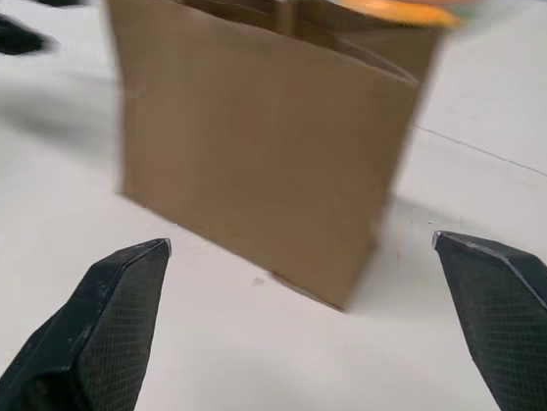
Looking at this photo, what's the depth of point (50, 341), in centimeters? 6.0 centimeters.
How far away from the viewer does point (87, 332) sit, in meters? 0.061 meters.
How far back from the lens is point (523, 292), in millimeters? 68 millimeters.
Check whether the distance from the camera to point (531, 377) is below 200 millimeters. Yes.
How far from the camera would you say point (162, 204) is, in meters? 0.266 meters.
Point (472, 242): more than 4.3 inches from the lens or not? No.
